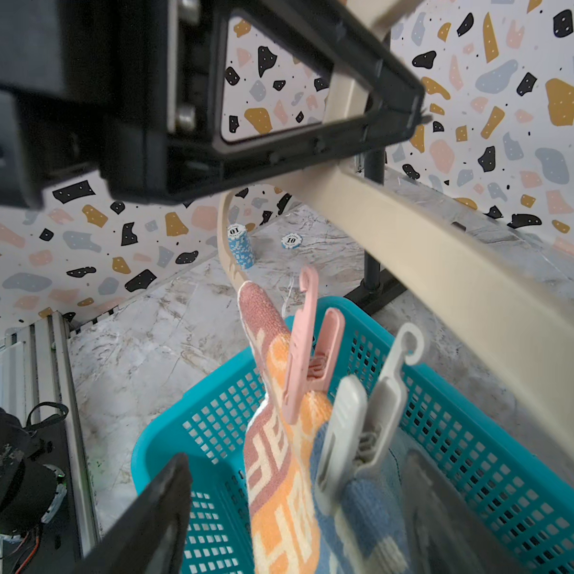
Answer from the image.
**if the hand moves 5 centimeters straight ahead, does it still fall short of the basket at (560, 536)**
Yes.

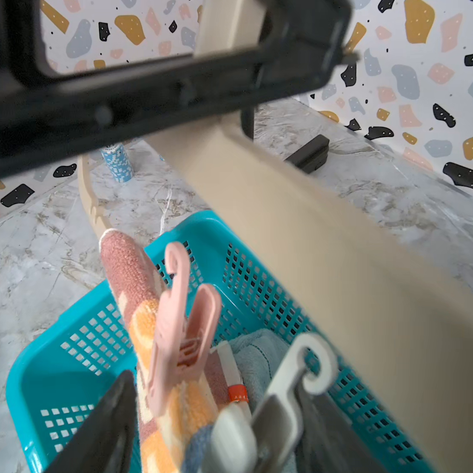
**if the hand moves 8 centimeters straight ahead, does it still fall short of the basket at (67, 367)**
Yes.

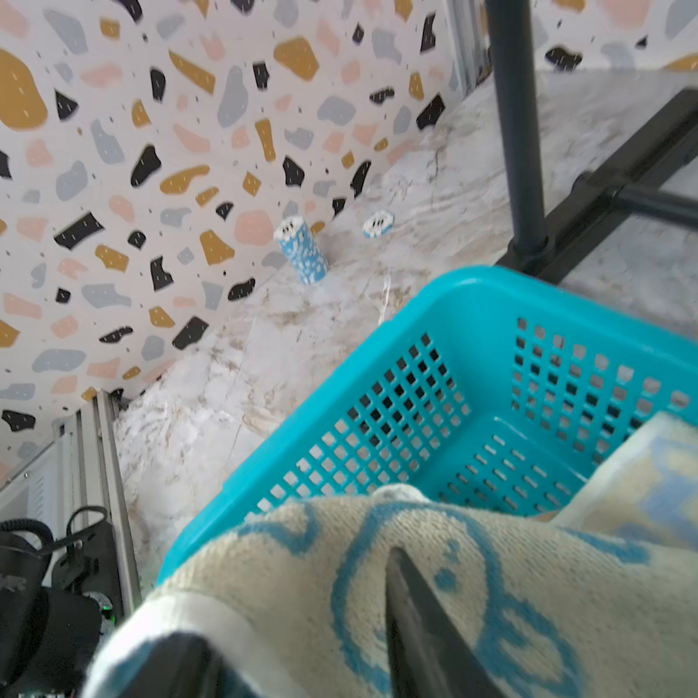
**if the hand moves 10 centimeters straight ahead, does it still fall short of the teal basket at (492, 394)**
Yes.

